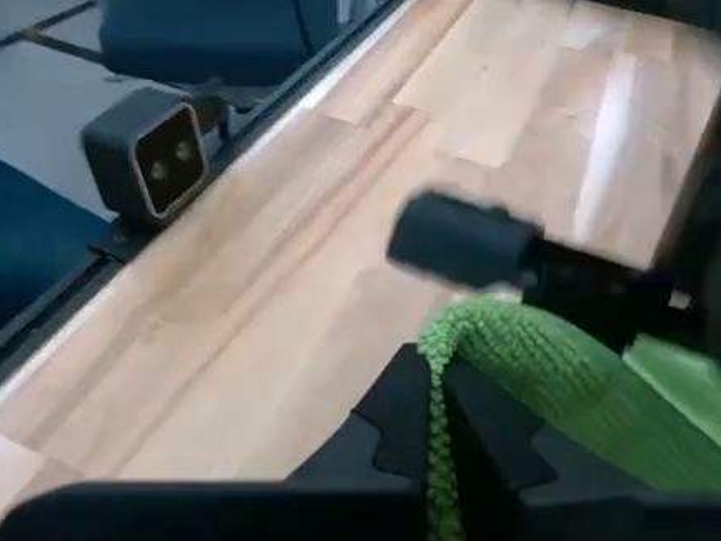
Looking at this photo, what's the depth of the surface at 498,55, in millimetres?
412 mm
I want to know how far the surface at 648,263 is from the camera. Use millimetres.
265 mm
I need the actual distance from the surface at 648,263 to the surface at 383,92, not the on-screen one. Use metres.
0.199 m
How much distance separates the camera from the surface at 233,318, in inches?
9.0 in
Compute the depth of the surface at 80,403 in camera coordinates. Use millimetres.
200 mm
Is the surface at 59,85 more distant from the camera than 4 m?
no
